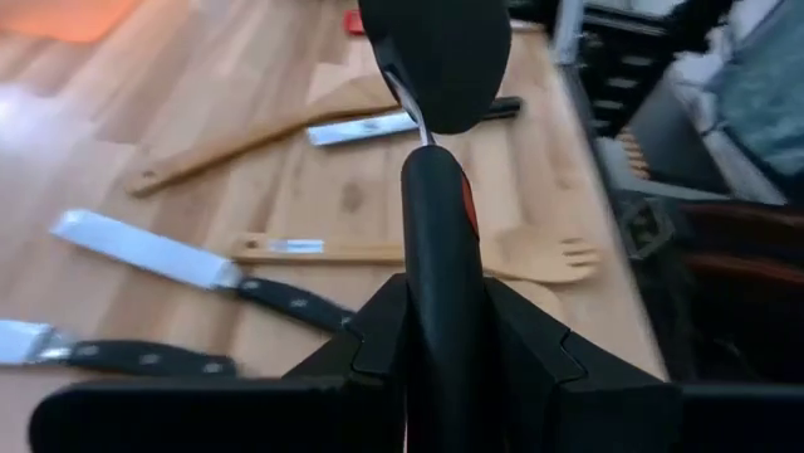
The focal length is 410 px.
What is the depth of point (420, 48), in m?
0.125
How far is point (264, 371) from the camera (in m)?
0.271
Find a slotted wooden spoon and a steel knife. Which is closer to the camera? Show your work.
Slotted wooden spoon: pixel (529, 257), depth: about 36.7 cm
Steel knife: pixel (143, 249), depth: about 30.3 cm
Depths: 30.3 < 36.7
Closer: steel knife
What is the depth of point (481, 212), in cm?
39.7
